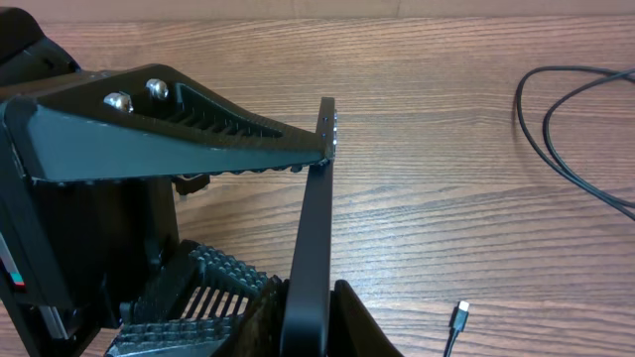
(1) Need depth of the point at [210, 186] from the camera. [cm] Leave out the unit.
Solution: 36.9
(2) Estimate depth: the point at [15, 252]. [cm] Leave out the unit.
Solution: 9.3
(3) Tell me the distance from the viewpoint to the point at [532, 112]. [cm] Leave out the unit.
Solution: 38.8
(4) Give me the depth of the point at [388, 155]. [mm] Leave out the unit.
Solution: 375
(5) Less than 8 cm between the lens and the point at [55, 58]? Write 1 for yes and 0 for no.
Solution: 0
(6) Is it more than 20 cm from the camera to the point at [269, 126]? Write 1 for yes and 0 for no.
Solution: 0
